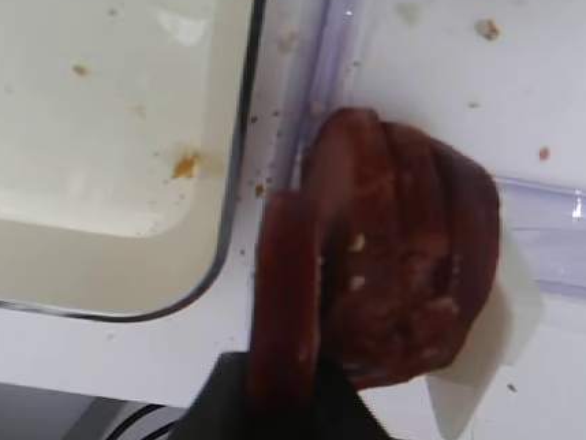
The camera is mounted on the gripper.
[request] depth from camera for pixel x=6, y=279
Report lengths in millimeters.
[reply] 176 millimeters
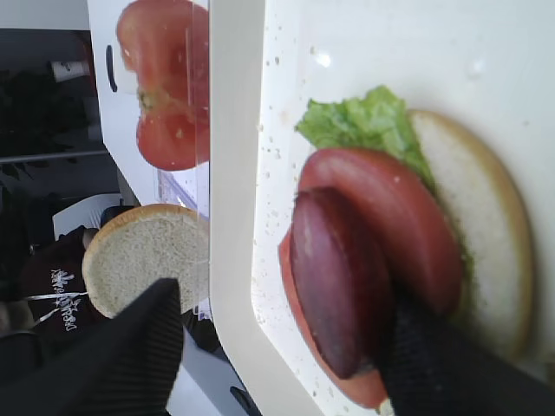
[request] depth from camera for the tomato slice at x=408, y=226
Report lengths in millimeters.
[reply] 104 millimeters
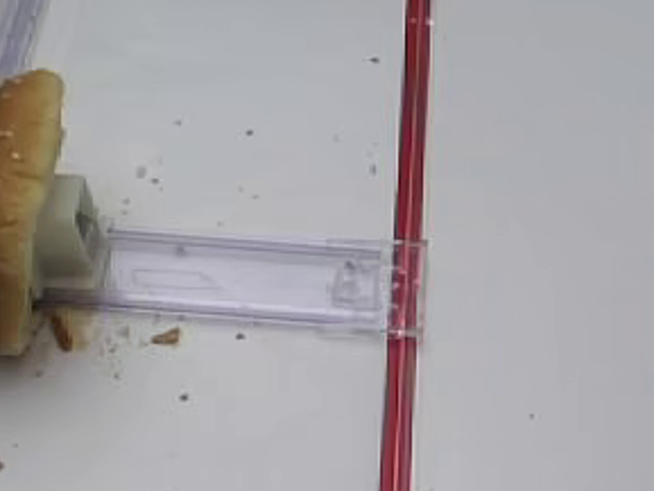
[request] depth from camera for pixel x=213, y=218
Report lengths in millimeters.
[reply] 415 millimeters
